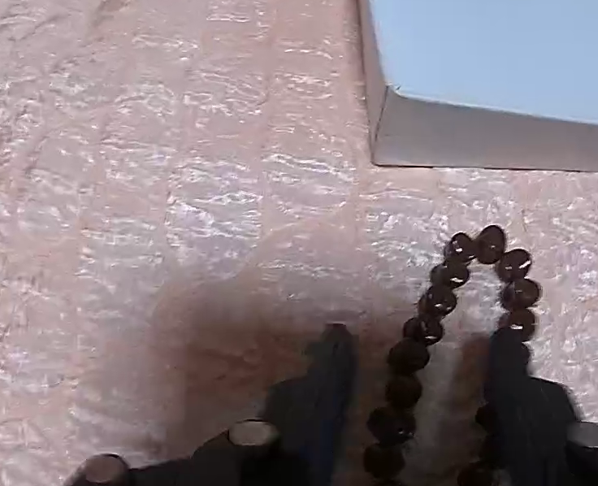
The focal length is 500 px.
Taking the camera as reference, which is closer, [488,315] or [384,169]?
[488,315]

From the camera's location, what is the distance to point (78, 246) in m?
0.140

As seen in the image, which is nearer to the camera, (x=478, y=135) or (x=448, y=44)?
(x=478, y=135)

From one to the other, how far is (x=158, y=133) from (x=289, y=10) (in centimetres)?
7.5

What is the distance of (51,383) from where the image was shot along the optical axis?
0.123 meters

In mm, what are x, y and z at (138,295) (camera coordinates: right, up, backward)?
(-45, -14, -134)

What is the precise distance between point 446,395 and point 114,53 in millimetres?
165

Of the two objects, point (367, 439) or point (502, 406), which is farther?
point (367, 439)

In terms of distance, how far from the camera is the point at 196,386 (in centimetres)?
12.4

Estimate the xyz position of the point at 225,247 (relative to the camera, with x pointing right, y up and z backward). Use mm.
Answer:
(-21, -1, -141)

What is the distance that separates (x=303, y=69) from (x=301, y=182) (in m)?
0.047

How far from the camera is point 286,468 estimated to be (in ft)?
0.241

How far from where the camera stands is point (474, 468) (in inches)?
4.39

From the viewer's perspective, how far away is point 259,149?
15.5 centimetres

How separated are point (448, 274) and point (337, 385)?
52mm

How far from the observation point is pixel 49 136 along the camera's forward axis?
158mm

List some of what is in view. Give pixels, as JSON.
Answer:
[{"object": "brown bead bracelet", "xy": [449, 384]}]

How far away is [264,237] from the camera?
0.142m
